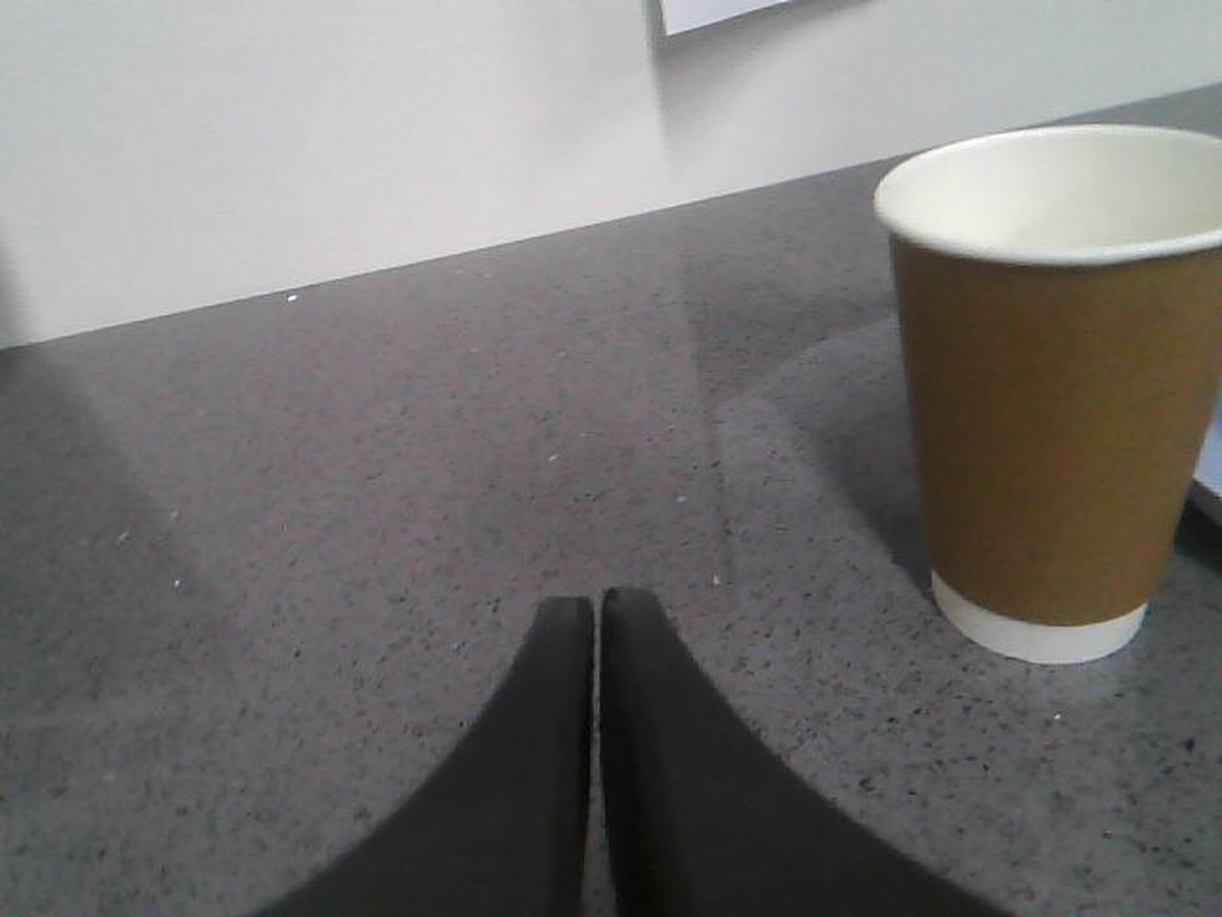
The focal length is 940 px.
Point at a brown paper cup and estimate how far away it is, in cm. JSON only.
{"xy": [1054, 383], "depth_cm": 21.3}
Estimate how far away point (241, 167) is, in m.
0.571
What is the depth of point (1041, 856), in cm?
20.7
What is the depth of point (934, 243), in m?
0.212
